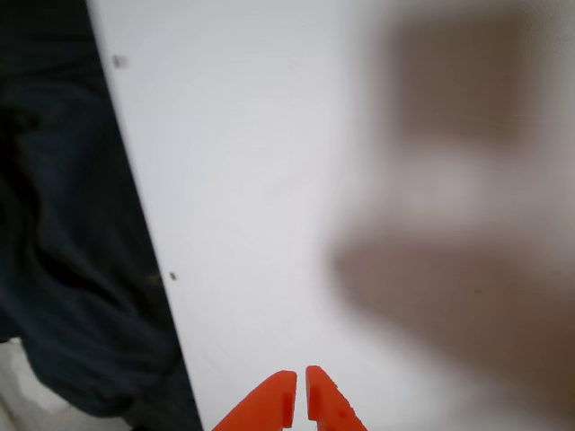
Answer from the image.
Of the two, point (504,271) and point (295,268), the farther is point (295,268).
distance from point (295,268) to point (302,26) is roughly 10 cm
A straight line from point (441,189) to point (505,339) would be 5 cm long.
Along the camera's viewing axis, point (441,189) is 9 cm out.
The estimated depth of point (299,316) from the camera is 16 cm.
From where the picture was taken, point (69,39) is about 24 cm away.
